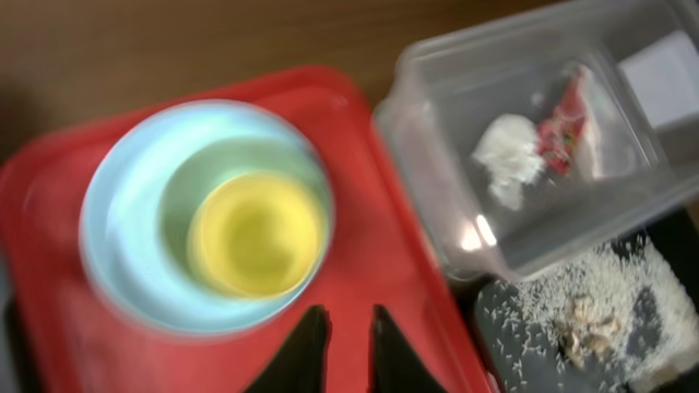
fingertips to the yellow-green cup (meters)	0.132
fingertips to the pale blue bowl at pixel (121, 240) (meters)	0.249
